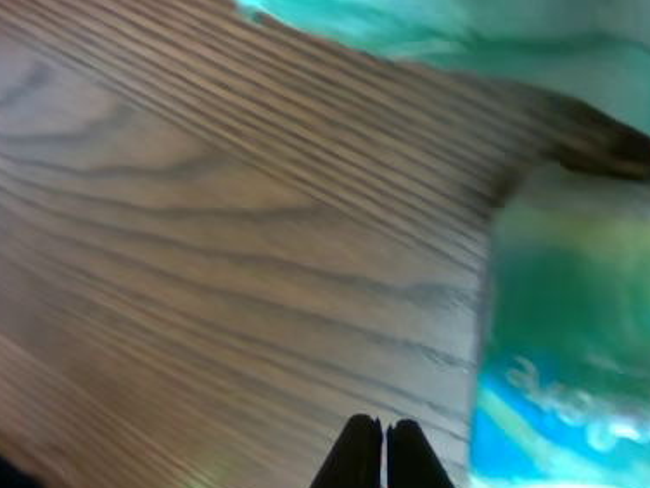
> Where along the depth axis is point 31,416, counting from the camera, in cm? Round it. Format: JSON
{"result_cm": 26}
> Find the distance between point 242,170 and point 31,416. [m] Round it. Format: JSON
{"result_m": 0.18}
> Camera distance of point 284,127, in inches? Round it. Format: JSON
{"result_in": 5}
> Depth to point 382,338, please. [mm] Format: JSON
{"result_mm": 146}
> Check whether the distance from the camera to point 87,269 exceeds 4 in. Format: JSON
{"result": true}
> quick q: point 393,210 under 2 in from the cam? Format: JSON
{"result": false}
